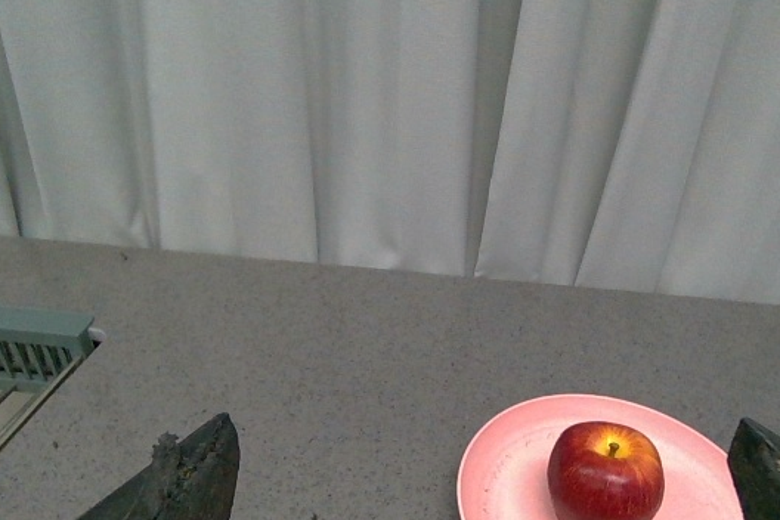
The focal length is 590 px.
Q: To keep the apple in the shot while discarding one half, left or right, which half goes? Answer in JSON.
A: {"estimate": "left"}
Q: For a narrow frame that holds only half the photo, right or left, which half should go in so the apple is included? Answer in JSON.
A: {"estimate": "right"}
